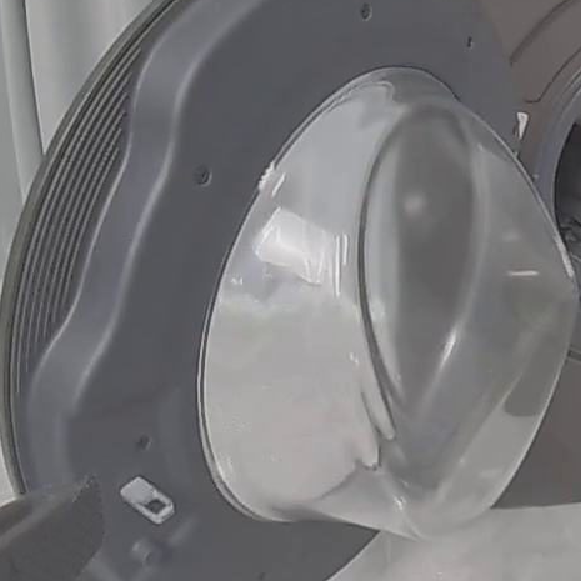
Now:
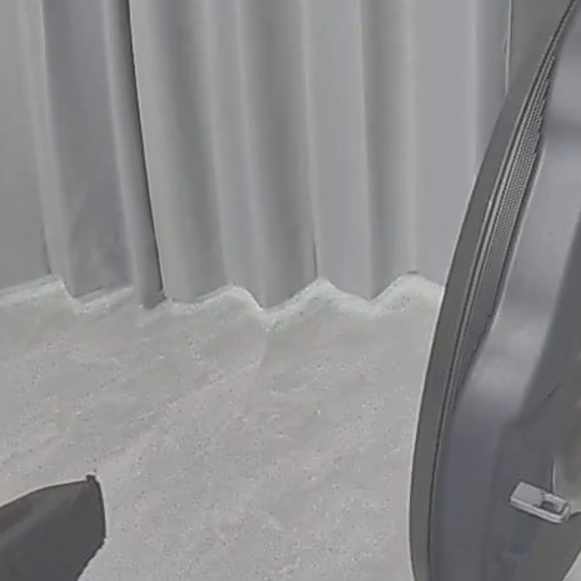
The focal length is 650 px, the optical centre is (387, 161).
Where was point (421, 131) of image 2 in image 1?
hidden
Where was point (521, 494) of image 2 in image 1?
[131, 483]
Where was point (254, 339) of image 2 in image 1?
hidden
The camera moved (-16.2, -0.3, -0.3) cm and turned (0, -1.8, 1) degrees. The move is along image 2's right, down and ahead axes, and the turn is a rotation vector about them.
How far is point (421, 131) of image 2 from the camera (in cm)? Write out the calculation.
In image 1: hidden, so can't triangulate
Depth by eye ≈ 118.5 cm
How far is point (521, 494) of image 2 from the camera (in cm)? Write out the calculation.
In image 1: (131, 483)
Lens distortion: too large to triangulate
Depth by eye ≈ 26.5 cm
